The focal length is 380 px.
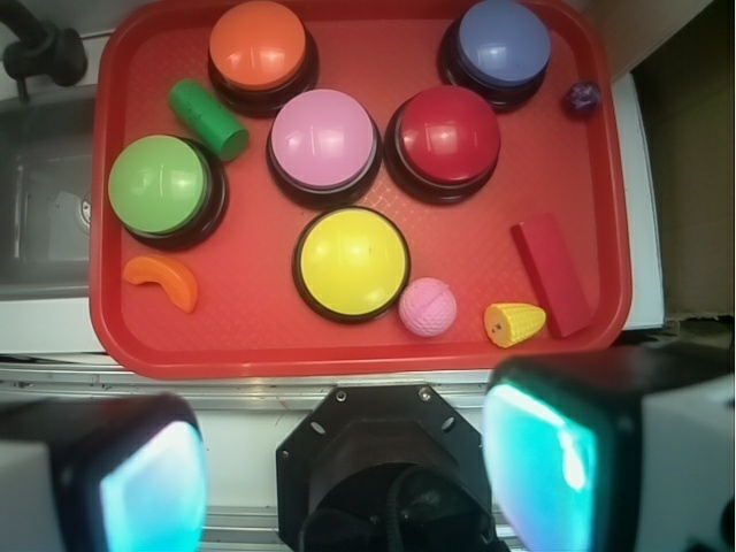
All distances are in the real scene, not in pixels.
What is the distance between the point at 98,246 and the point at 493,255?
31.7cm

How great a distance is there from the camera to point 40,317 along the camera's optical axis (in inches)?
12.04

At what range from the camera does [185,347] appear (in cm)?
29.9

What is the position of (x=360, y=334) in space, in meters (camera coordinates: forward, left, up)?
(0.301, -0.009, -0.042)

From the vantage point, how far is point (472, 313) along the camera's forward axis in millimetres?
309

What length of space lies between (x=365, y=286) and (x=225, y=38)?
0.218 metres

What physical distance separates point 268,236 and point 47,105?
0.242 metres

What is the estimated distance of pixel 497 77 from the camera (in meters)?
0.296

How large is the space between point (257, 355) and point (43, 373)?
0.625 feet

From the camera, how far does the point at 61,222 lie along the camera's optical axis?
0.311m

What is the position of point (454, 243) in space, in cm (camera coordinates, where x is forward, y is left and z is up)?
(31.3, -8.7, 3.2)

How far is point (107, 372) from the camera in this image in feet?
0.988

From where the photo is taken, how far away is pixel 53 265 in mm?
309

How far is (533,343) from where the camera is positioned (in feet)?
1.000

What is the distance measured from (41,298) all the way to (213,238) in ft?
0.530

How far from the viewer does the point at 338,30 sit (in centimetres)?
32.1

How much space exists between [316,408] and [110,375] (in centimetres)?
17.4

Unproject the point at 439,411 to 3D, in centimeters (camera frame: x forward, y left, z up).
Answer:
(27.5, -6.6, -9.5)
